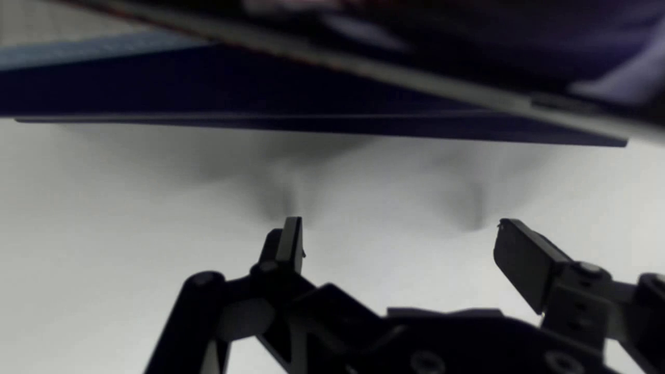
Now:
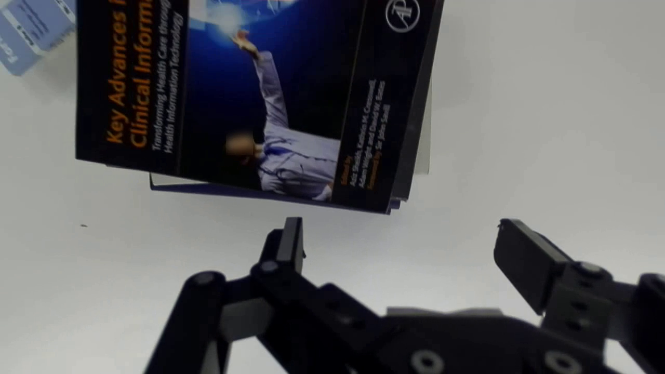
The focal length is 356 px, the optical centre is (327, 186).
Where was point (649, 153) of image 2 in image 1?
out of view
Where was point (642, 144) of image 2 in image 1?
out of view
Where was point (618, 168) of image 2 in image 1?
out of view
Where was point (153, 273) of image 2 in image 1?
[81, 328]
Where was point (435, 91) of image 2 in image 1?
out of view
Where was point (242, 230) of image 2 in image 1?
[259, 178]
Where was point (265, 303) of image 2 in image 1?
on the gripper
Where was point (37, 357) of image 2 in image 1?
out of view
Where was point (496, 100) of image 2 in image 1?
out of view
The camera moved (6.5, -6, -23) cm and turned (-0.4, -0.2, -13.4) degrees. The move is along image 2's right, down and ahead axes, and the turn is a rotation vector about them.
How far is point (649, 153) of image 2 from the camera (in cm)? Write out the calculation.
Match in image 1: out of view, so can't triangulate
Estimated depth ≈ 35.3 cm
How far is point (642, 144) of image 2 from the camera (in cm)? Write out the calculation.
Match in image 1: out of view, so can't triangulate
Estimated depth ≈ 35.1 cm
